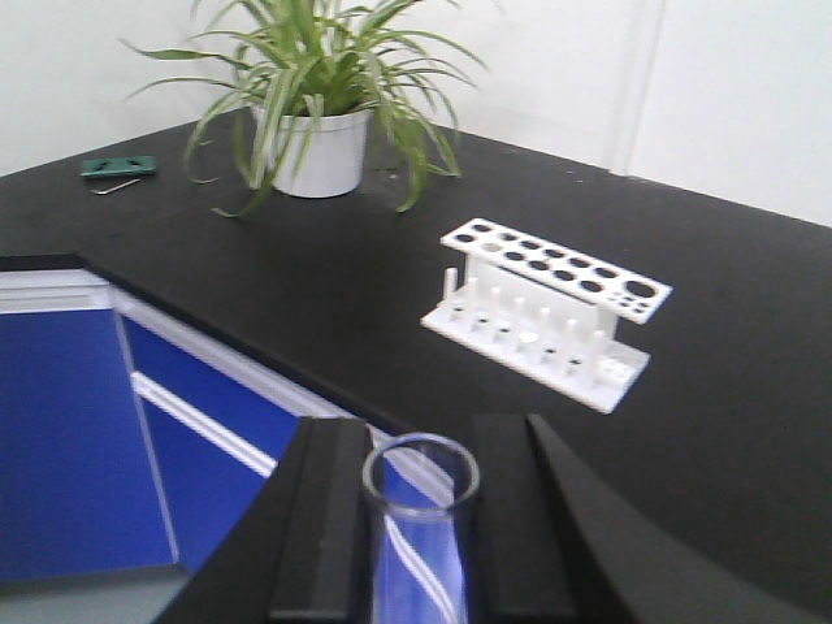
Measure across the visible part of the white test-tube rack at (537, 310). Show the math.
Physical span ≈ 22.7 cm
Edges: (444, 273), (646, 353)
Span in the image = √((646 − 444)² + (353 − 273)²) = 217 px
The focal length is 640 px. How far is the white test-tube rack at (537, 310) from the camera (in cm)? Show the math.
Distance = focal length × physical span / span in the image = 640 × 22.7 / 217 = 66.9 cm
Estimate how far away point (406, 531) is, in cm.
8.9
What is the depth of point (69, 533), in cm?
110.7
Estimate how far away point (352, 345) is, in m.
0.661
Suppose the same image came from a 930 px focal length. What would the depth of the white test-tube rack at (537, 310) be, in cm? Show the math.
Distance = focal length × physical span / span in the image = 930 × 22.7 / 217 = 97.3 cm
